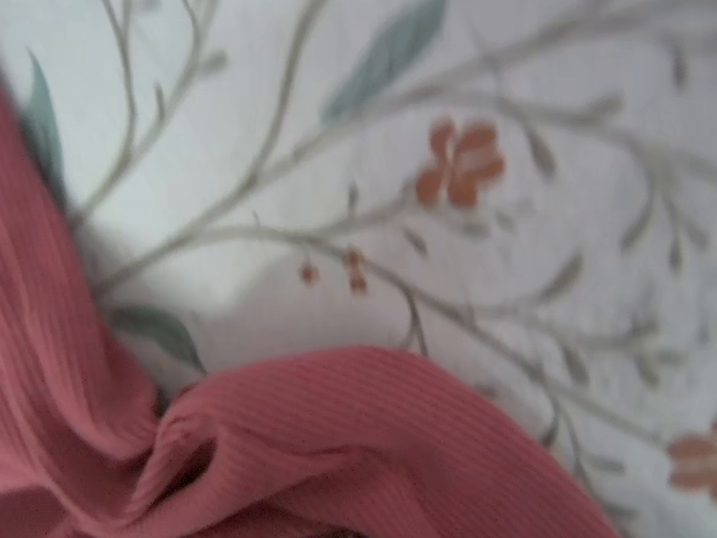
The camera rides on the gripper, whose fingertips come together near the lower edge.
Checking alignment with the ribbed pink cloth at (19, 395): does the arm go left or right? left
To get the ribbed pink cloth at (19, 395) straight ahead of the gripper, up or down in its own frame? up
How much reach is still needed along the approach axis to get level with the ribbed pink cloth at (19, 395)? about 0.5 inches
